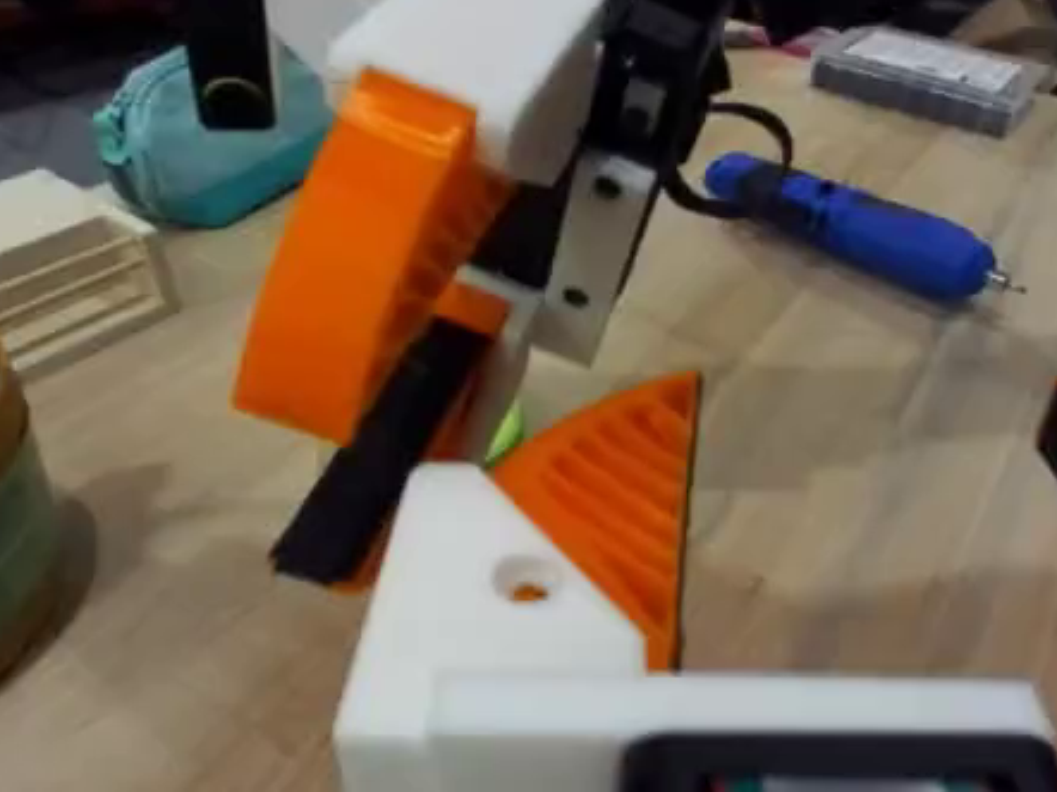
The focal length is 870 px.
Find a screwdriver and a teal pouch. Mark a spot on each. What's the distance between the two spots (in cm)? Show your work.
Screwdriver: at (895, 240), depth ≈ 53.6 cm
Teal pouch: at (194, 178), depth ≈ 54.0 cm
Offset across the image ≈ 43.5 cm
Depth offset = 54.0 - 53.6 = 0.4 cm
Distance = √(offset across the image² + depth offset²) = √(43.5² + 0.4²) = 43.5 cm
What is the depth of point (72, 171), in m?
1.224
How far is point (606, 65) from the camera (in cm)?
20.1
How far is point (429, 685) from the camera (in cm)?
9.1
